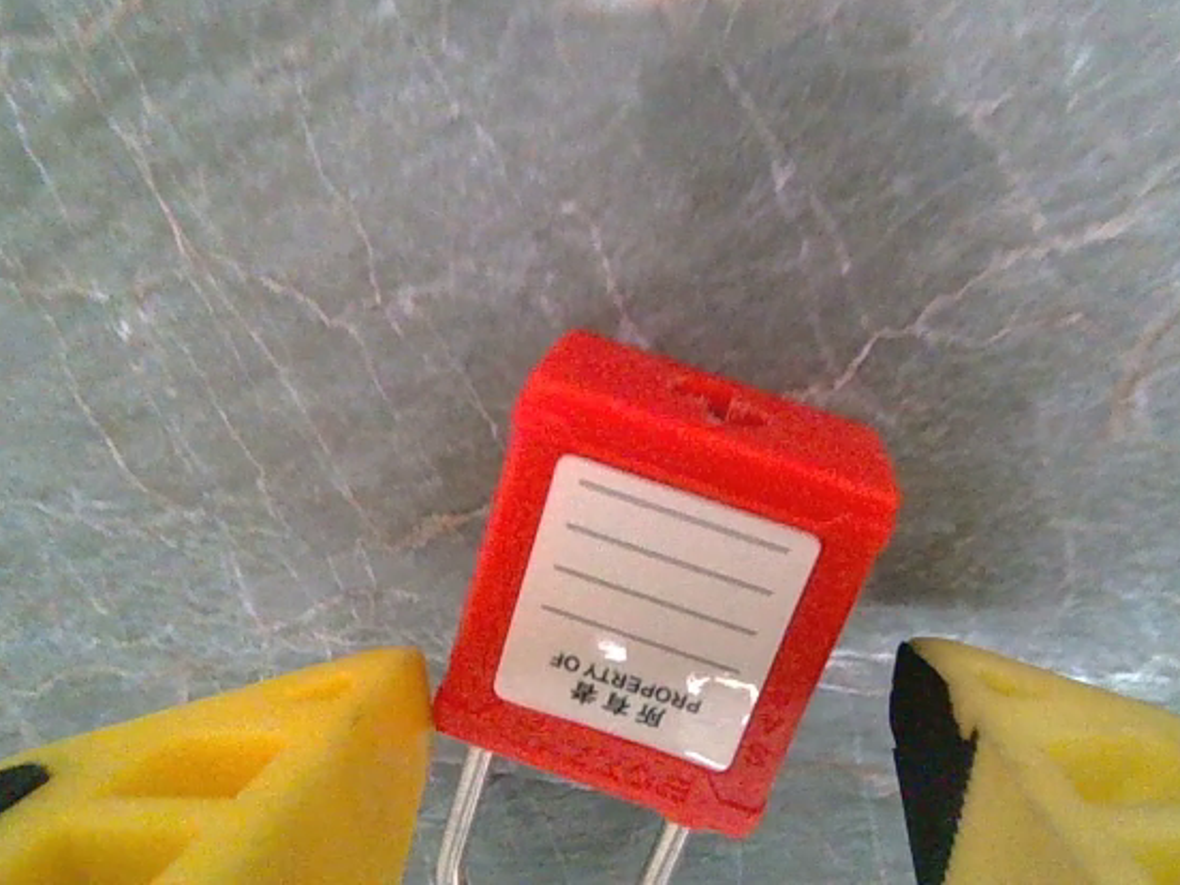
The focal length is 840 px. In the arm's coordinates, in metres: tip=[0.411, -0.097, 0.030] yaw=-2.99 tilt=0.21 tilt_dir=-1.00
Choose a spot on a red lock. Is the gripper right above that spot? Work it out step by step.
Red lock: at (668, 576)
Going straight down, the gripper lands at: (656, 685)
Gap right in the image ≈ 0.002 m
Gap up in the image ≈ 0.018 m
Image right, in the arm's axes = (cos(yaw), sin(yaw)) = (cos(-2.99), sin(-2.99)) = (-0.989, -0.151)
Image up, in the arm's axes = (-sin(yaw), cos(yaw)) = (0.151, -0.989)
Move = gap right * image right + gap up * image up = 0.002 * (-0.989, -0.151) + 0.018 * (0.151, -0.989) = (0.001, -0.018) m
Target = tip + move = (0.411, -0.097) + (0.001, -0.018) = (0.412, -0.115) m
Distance to move = sqrt(0.001^2 + (-0.018)^2) = 0.018 m
Lined up (within 0.02 m)? 0.018 < 0.02, so yes
